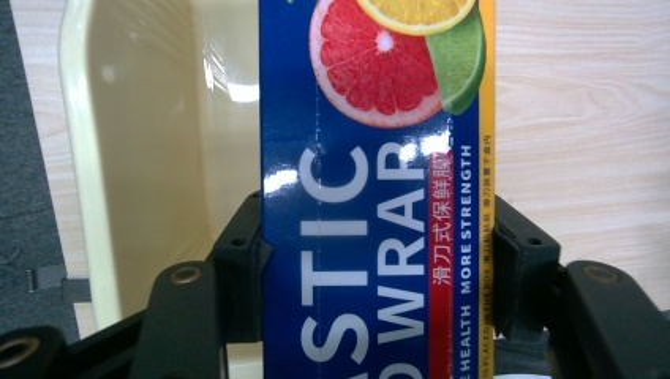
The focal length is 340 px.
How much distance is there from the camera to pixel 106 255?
0.14 meters

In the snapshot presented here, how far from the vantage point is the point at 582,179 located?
35.3cm

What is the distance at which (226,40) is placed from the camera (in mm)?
271

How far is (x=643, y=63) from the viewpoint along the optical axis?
1.122 ft

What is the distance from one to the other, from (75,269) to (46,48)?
0.571 ft

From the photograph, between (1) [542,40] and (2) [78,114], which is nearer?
(2) [78,114]

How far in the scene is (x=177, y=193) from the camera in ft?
0.73

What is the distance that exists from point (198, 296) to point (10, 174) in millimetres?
1064

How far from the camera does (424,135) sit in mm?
79

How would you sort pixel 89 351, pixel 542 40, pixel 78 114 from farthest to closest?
pixel 542 40 → pixel 78 114 → pixel 89 351

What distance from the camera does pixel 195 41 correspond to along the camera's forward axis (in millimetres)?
262

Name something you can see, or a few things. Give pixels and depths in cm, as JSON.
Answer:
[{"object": "box", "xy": [372, 237], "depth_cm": 7.8}]

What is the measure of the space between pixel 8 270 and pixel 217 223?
0.92m

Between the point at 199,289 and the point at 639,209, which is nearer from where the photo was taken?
the point at 199,289

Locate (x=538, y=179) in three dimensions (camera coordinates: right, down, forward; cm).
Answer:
(20.4, -1.1, 34.3)

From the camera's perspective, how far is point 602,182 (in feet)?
1.17

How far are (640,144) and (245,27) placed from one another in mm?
410

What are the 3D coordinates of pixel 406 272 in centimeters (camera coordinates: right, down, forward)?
(1.6, 1.9, 7.9)
